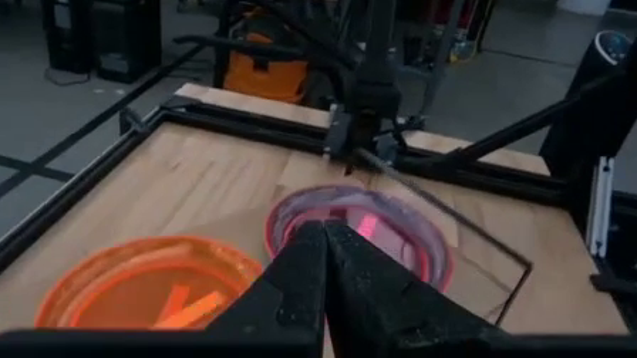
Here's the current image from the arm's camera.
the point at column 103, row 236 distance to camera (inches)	22.2
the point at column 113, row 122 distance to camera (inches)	105.2
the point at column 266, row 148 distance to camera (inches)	32.6
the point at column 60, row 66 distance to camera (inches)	121.7
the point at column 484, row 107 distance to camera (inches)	133.2
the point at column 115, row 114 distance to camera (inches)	108.6
